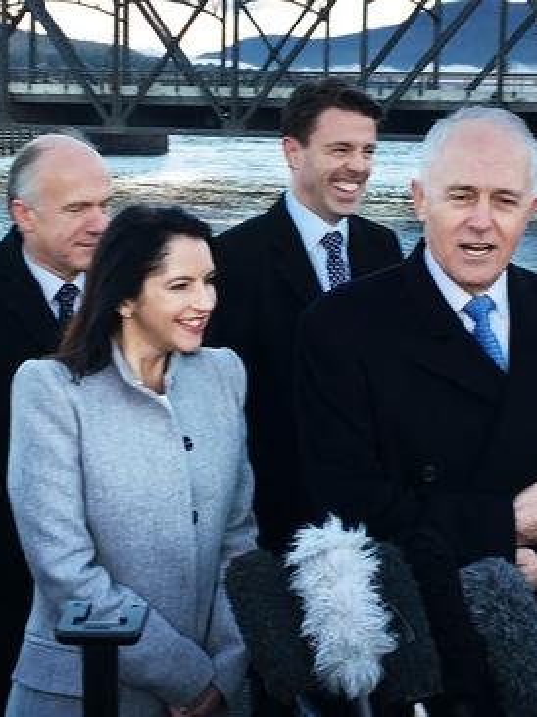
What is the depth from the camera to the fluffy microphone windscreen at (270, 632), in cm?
171.7
